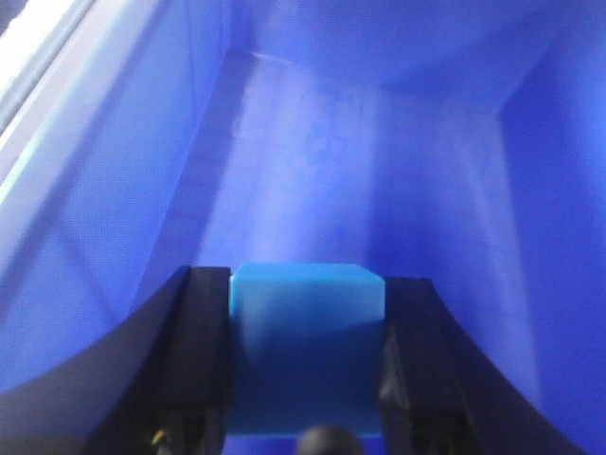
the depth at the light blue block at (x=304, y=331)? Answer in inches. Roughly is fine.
That's 4 in.

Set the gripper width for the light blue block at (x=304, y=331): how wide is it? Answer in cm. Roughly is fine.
3 cm, roughly.

